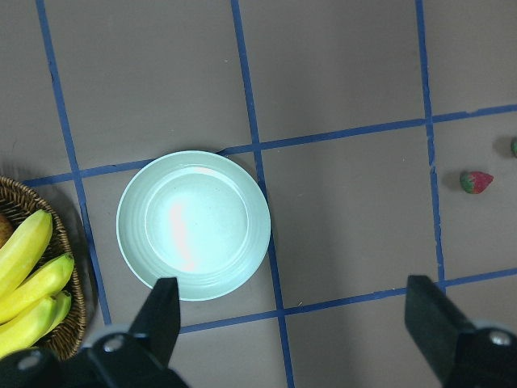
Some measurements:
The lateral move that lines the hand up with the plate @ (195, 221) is 11.2 cm left.
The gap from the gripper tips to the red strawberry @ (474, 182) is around 43.8 cm.
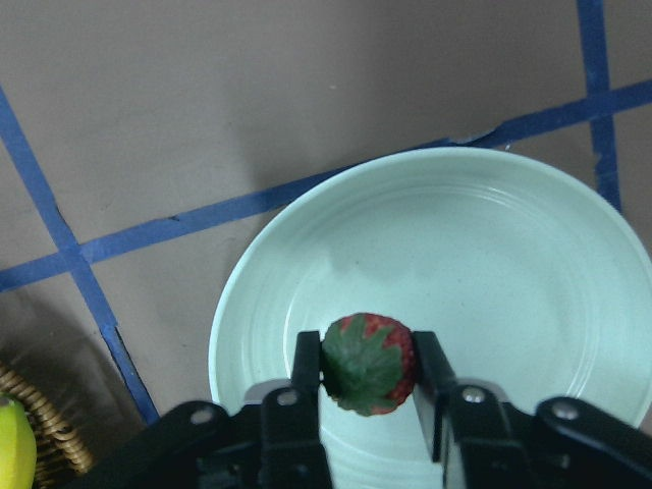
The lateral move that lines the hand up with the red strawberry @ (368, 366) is 0.1 cm left.
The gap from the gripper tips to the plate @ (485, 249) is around 8.2 cm.
